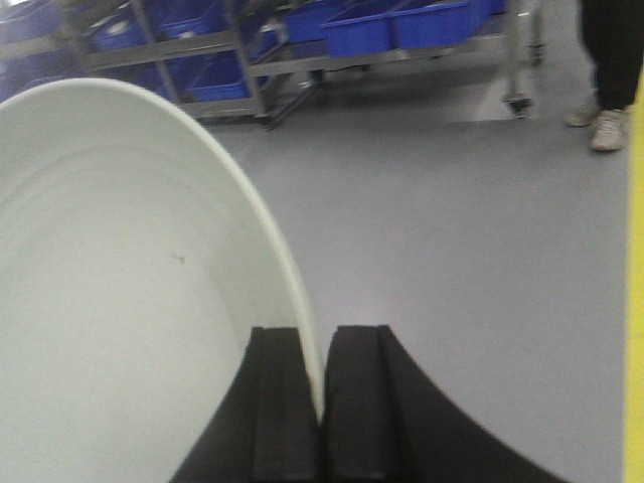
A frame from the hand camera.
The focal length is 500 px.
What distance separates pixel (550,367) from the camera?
121 cm
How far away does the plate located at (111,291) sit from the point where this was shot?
16 cm
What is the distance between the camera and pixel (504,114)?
230 cm
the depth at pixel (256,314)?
14 cm
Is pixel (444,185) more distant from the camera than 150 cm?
yes
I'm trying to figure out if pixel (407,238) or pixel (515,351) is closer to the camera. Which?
pixel (515,351)
